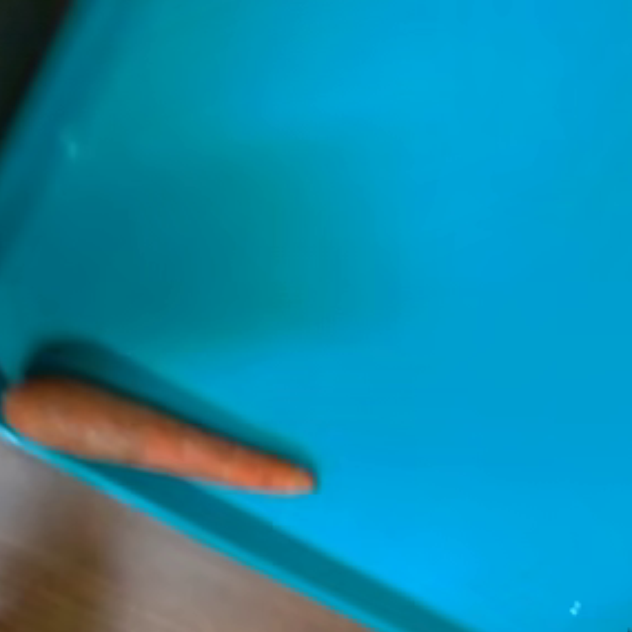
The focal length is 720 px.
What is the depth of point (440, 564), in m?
0.34
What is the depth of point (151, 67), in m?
0.24
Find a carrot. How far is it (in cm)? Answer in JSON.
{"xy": [63, 411], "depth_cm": 26.1}
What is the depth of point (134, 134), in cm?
24.9
